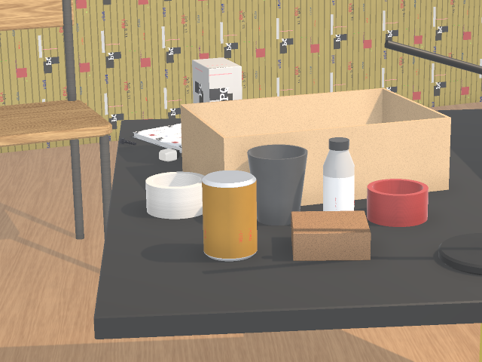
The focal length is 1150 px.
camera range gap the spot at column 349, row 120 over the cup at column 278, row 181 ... 1.3 feet
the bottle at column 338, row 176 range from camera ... 5.5 feet
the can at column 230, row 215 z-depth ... 5.1 feet
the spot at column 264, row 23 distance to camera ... 17.0 feet
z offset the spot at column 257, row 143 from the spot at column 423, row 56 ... 1.0 feet
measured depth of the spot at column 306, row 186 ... 5.9 feet
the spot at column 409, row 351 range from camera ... 9.4 feet
